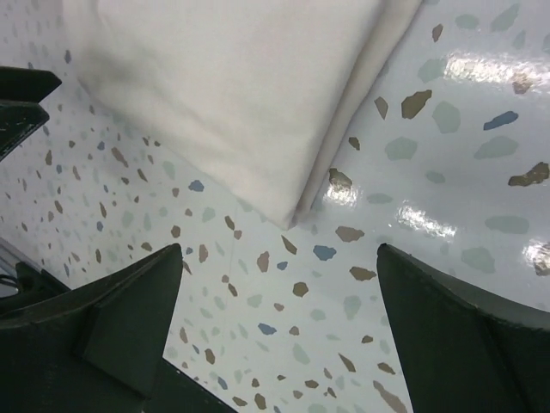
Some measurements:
Input: How far into the scene is the point at x=405, y=50, counting from the camera?
Output: It's roughly 19.6cm from the lens.
Input: Is the point at x=346, y=52 nearer the camera than the point at x=130, y=342, or is it the reverse?
Output: That's the point at x=130, y=342.
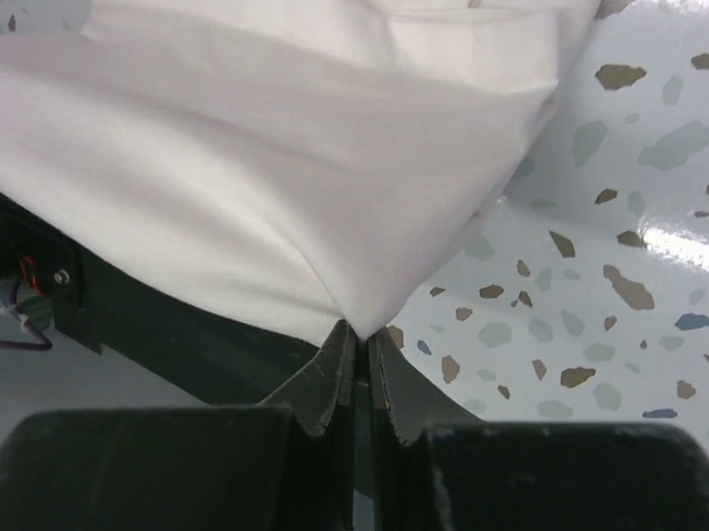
Input: How far into the scene is the point at x=393, y=99, counting from the camera?
Output: It's roughly 21.6cm from the lens.
Input: Is the point at x=155, y=325 nearer the camera than the point at x=301, y=135, or is it the reverse?
Output: That's the point at x=301, y=135.
